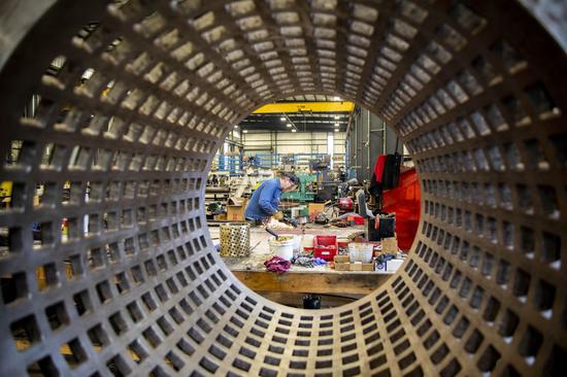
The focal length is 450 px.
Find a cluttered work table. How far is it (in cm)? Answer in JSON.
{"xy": [300, 272], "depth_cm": 382.5}
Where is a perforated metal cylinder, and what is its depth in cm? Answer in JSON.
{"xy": [235, 240], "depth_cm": 430.2}
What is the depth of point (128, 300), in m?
2.24
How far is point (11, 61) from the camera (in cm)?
174.0
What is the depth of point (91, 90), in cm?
198.1
